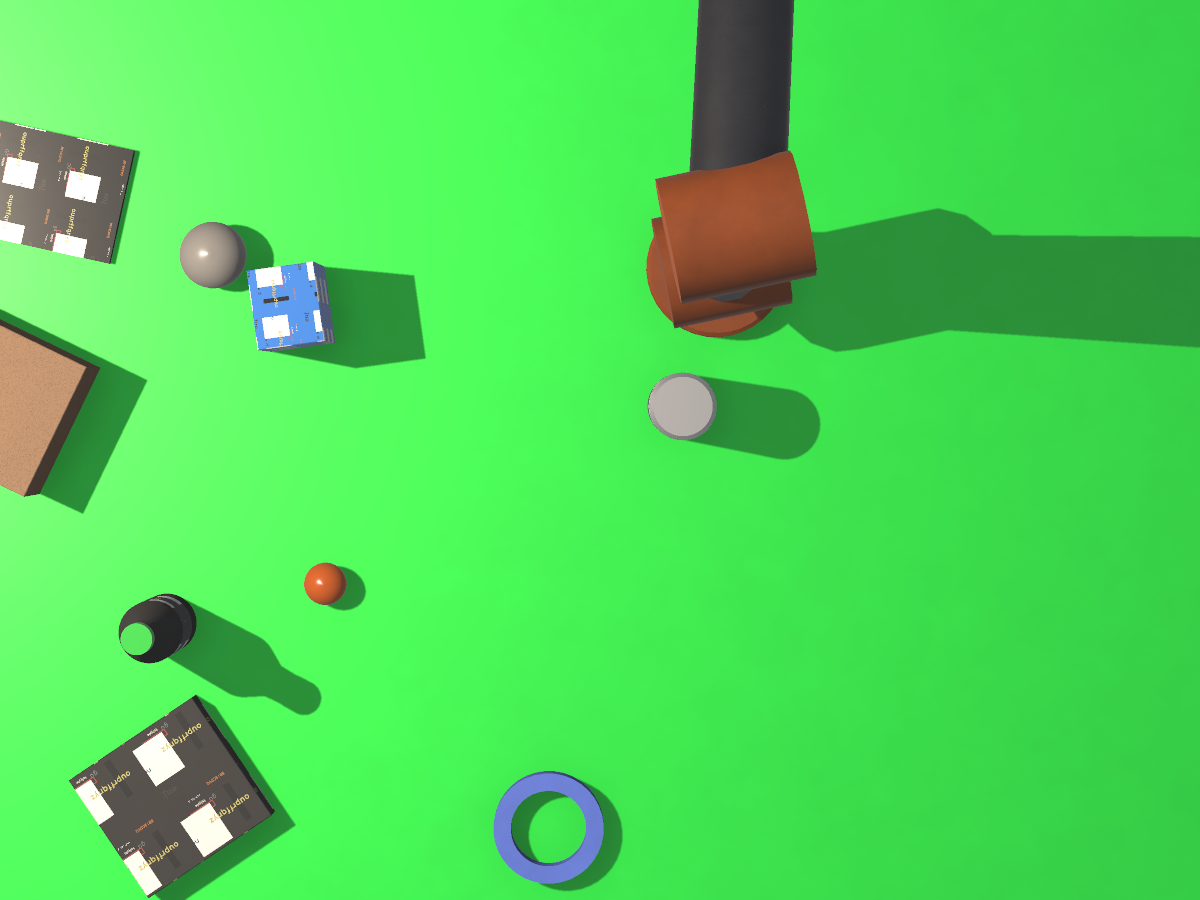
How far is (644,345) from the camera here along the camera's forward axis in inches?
137.28

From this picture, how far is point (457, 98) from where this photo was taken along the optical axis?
348.3 cm

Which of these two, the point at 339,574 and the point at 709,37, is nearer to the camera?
the point at 709,37

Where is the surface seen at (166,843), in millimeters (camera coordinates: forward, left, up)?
(3459, 435, -395)

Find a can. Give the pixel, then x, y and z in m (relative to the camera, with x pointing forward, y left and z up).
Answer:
(682, 406), at (3.366, -0.080, 0.042)

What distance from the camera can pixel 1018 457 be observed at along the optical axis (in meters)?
3.49

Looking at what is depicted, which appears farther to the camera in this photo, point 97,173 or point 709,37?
point 97,173

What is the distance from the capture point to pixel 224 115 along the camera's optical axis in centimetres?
348.3

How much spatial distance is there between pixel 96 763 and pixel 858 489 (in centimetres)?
81.4

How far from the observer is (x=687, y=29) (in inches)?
137.07

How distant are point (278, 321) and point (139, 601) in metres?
0.35

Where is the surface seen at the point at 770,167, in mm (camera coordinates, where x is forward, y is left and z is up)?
(2863, -141, 234)

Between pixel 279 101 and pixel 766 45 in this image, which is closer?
pixel 766 45

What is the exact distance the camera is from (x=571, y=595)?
3491mm

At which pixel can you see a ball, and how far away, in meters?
(325, 583), 3.448 meters

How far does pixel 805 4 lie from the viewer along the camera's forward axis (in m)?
3.48

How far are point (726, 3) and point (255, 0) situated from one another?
70.8 centimetres

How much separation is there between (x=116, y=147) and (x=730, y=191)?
2.838 ft

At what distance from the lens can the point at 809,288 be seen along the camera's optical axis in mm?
3486
